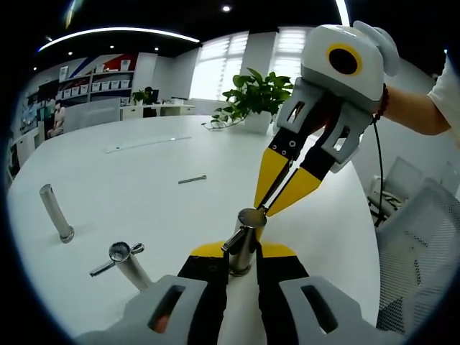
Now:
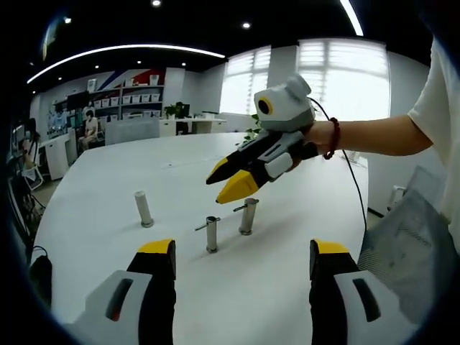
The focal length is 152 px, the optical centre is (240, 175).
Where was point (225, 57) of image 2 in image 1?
[199, 41]
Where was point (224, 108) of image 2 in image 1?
[194, 94]
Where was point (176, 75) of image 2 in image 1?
[148, 61]
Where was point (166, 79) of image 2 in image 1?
[137, 64]
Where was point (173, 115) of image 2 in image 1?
[141, 101]
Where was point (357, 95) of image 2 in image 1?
hidden
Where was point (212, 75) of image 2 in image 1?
[184, 60]
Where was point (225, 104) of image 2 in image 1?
[195, 90]
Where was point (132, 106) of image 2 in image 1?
[101, 93]
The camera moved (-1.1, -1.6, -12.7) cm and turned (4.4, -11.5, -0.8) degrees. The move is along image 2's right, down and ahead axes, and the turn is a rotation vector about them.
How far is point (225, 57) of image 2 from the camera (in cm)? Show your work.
In image 1: (199, 41)
Lens distortion: too large to triangulate
Depth by eye ≈ 349.4 cm
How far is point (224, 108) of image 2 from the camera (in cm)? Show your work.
In image 1: (194, 94)
Lens distortion: too large to triangulate
Depth by eye ≈ 403.9 cm
